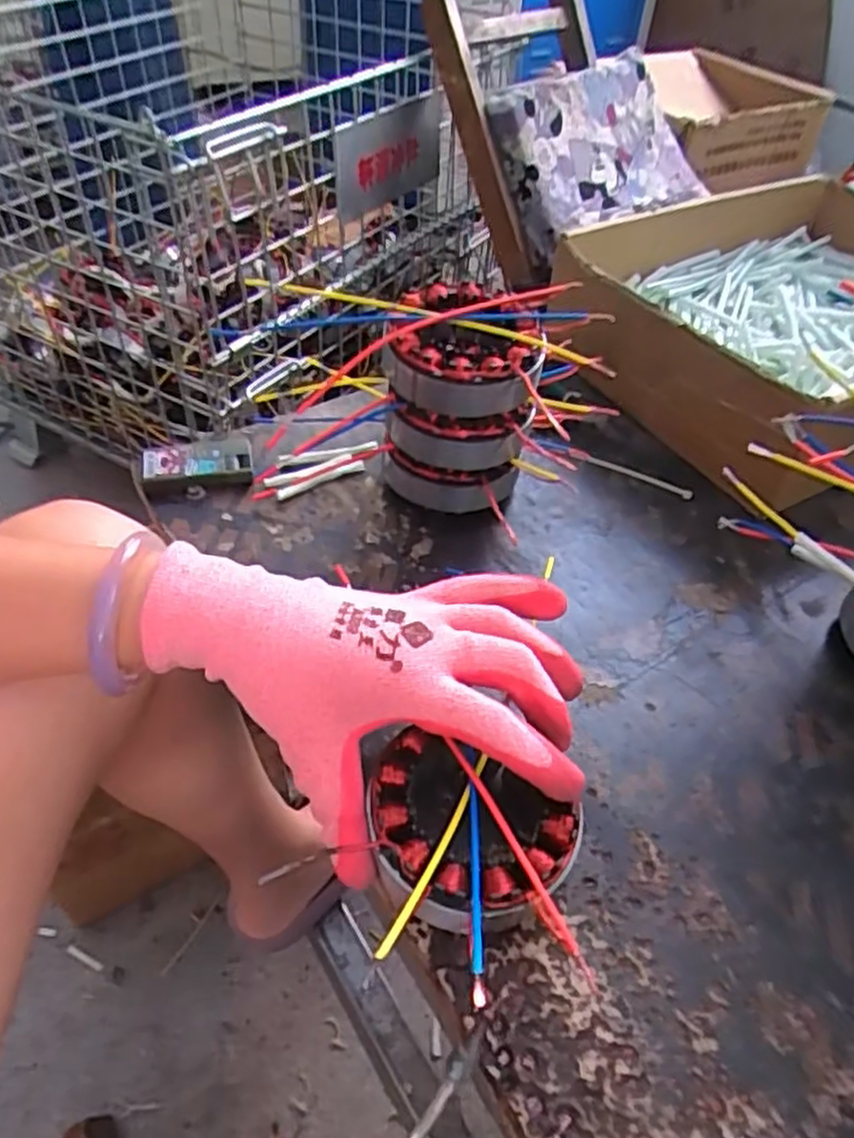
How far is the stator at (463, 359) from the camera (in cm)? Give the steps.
Endpoints: (382, 357), (543, 357)
True size ≈ 8.9 cm
Apparent size = 543 - 382 = 161 px
Focal length ≈ 750 px
Depth = focal length * true size / apparent size = 750 * 8.9 / 161 = 41.5 cm
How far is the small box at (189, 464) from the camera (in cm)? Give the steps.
Endpoints: (139, 469), (252, 459)
True size ≈ 7.2 cm
Apparent size = sqrt((252 - 139)^2 + (469 - 459)^2) = 113 px
Depth = focal length * true size / apparent size = 750 * 7.2 / 113 = 47.8 cm
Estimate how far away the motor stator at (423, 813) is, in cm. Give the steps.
Endpoints: (368, 824), (583, 824)
True size ≈ 8.9 cm
Apparent size = 583 - 368 = 215 px
Depth = focal length * true size / apparent size = 750 * 8.9 / 215 = 31.0 cm
